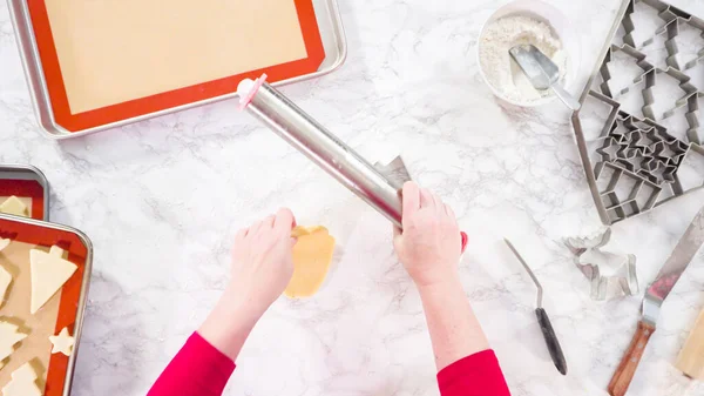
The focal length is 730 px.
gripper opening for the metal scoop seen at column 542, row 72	5 cm
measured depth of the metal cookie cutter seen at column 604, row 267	114 cm
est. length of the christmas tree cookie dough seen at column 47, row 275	10 cm
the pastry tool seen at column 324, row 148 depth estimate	98 cm
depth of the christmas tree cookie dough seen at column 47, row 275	108 cm
